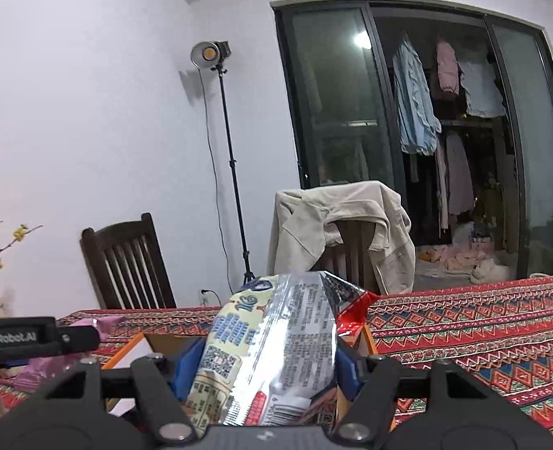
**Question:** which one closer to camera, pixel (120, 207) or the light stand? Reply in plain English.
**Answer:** I'd say pixel (120, 207).

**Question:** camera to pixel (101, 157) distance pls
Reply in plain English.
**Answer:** Looks like 971 millimeters.

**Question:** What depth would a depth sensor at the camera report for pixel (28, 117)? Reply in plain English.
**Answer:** Looks like 633 millimeters.

